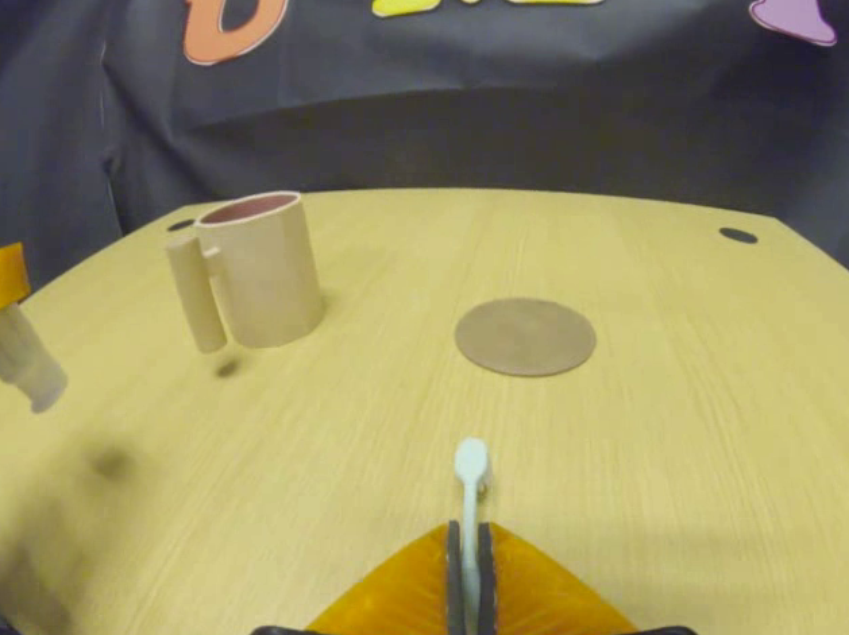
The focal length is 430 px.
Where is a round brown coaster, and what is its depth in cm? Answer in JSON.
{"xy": [521, 336], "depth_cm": 29.1}
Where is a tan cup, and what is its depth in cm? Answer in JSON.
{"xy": [246, 251], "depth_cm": 24.5}
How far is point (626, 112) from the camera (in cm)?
48.5
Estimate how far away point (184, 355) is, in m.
0.28
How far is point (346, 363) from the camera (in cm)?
27.2
